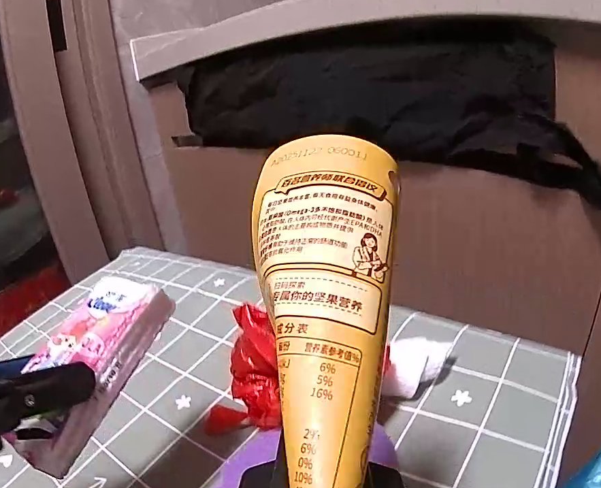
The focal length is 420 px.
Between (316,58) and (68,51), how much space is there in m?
0.635

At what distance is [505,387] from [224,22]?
657mm

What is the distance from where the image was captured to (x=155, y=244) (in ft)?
3.329

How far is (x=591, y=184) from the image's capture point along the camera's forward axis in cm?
35.6

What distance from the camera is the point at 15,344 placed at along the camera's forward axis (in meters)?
0.438

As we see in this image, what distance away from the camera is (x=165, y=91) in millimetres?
873

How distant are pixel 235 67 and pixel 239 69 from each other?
1.1cm

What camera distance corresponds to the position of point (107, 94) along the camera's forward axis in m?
0.844

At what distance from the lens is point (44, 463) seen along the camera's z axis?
14.0cm

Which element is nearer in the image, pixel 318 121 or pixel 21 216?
pixel 318 121

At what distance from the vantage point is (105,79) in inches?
32.69

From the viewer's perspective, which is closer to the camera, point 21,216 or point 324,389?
point 324,389

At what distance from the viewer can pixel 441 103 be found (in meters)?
0.455

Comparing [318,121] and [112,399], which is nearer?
[112,399]

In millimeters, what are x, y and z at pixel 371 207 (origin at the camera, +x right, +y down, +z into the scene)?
(15, -8, 92)

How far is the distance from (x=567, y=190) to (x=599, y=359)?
214 millimetres

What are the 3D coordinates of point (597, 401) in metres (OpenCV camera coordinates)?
(0.392, 0.188, 0.418)
